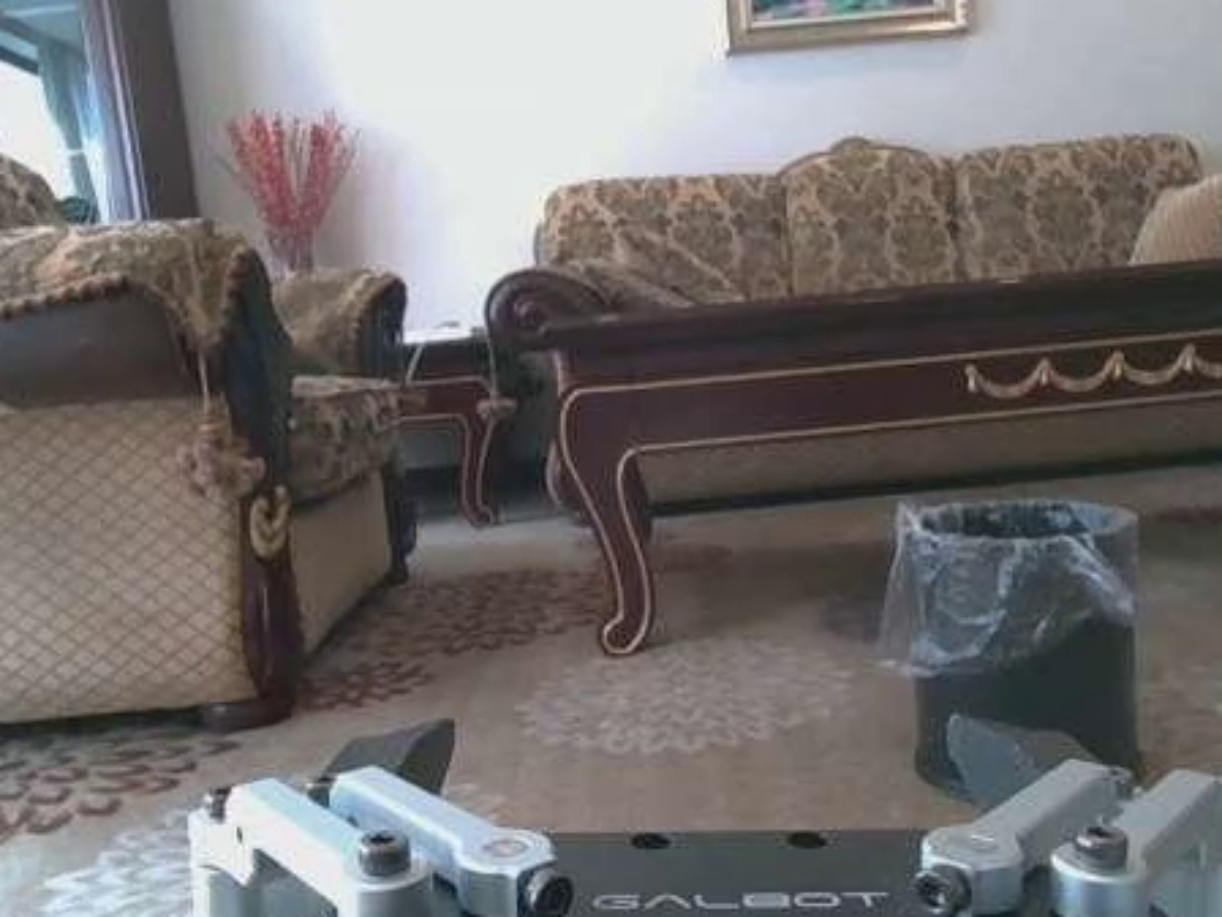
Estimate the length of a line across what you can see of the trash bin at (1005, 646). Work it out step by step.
True span ≈ 23.2 cm
Endpoints: (883, 648), (1133, 645)
Span in pixels = √((1133 - 883)² + (648 - 645)²) = 250 px
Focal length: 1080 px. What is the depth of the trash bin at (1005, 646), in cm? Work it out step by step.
Depth = focal length · true span / span in pixels = 1080 · 23.2 / 250 = 100.2 cm
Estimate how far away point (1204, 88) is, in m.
3.52
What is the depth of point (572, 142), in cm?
352.3
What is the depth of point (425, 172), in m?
3.53
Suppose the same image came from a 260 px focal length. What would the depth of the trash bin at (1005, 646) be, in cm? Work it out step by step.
Depth = focal length · true span / span in pixels = 260 · 23.2 / 250 = 24.1 cm
